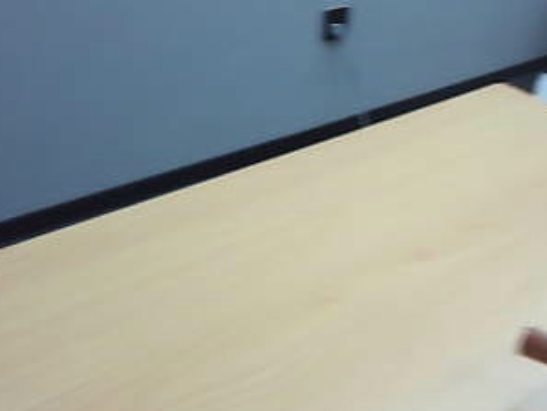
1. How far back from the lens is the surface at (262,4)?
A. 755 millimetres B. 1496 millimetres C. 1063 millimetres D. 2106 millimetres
D. 2106 millimetres
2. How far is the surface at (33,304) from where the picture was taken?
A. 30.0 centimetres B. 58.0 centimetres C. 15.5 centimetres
B. 58.0 centimetres
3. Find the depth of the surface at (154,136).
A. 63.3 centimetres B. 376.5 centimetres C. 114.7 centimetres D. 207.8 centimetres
D. 207.8 centimetres
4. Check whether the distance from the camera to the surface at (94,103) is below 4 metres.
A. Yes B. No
A. Yes
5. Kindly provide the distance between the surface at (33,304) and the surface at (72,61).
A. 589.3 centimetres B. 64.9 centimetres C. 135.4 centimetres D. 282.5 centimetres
C. 135.4 centimetres
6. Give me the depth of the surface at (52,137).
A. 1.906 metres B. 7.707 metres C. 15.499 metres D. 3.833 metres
A. 1.906 metres
